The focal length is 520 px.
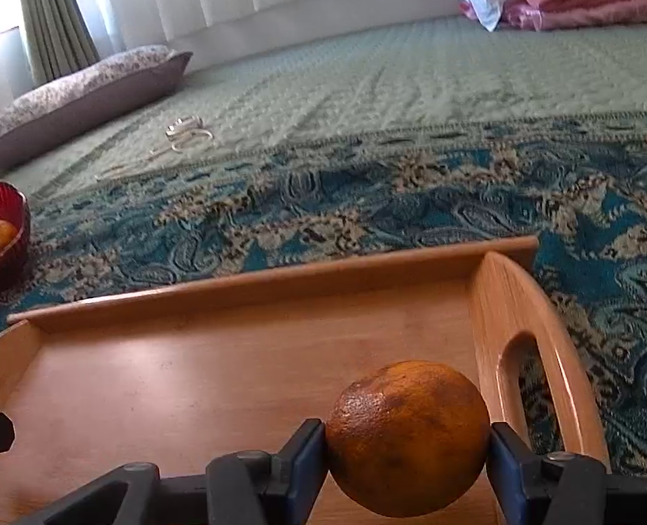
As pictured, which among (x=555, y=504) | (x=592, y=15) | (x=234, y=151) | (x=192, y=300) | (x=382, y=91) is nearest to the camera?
(x=555, y=504)

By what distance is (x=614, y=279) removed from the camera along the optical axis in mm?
254

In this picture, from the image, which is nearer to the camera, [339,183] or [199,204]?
[339,183]

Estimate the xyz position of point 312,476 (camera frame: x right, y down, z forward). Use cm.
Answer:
(-0.3, 4.8, 11.1)

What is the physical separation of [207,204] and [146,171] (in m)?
0.217

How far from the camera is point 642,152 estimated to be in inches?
15.55

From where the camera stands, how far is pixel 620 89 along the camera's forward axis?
55.9 centimetres

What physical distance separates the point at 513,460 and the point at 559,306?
0.178 meters

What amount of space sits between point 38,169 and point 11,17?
2.928ft

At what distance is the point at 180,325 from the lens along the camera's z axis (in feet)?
1.038

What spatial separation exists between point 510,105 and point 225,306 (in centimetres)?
43.9

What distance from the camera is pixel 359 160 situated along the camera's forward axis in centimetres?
49.4

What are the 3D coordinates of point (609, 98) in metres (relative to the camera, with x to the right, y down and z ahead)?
(0.333, -0.205, 0.538)

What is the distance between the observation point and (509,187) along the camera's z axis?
382 mm

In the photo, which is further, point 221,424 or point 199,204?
point 199,204

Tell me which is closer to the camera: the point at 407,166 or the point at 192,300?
the point at 192,300

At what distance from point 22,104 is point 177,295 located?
4.120ft

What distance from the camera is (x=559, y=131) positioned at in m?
0.464

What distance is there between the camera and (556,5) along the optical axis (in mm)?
1002

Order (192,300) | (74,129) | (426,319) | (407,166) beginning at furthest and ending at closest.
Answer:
(74,129)
(407,166)
(192,300)
(426,319)

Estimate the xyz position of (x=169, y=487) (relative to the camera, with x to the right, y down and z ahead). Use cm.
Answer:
(-3.0, 4.2, 9.0)

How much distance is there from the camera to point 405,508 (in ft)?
0.385

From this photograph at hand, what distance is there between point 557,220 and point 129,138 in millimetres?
851
